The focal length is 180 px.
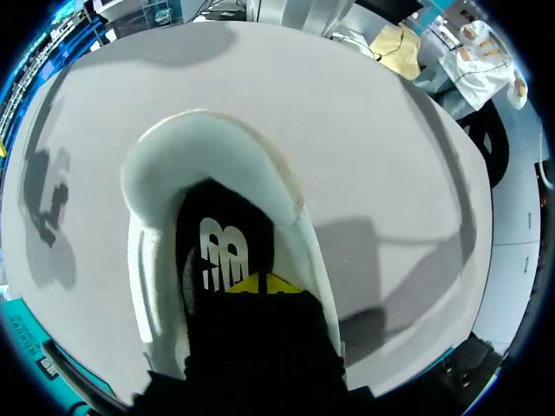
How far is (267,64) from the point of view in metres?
0.169

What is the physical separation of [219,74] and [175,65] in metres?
0.068

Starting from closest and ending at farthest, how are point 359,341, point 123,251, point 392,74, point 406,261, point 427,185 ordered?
point 123,251, point 359,341, point 406,261, point 427,185, point 392,74

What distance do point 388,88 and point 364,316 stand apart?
12.65 inches

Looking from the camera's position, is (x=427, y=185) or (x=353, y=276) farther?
(x=427, y=185)

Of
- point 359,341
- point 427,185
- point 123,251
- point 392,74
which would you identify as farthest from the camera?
point 392,74

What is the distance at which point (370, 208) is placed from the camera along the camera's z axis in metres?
0.166

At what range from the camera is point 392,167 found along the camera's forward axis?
178 millimetres

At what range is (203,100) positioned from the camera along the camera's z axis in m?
0.151

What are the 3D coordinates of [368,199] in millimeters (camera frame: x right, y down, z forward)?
(98, -8, 167)

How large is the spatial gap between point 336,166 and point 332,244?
7.3 cm

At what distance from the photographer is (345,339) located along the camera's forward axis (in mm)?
146

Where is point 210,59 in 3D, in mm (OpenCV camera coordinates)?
(-74, -180, 159)

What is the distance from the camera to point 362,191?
0.166 metres

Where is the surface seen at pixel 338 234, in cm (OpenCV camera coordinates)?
(6.0, 2.4, 15.7)

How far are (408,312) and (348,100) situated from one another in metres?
0.283

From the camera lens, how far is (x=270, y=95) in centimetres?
16.3

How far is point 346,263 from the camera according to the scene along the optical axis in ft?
0.509

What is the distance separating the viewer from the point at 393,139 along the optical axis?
18.5 cm

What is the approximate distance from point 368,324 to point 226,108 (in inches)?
10.64

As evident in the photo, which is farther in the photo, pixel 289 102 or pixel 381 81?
pixel 381 81

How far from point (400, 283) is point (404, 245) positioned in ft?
0.151
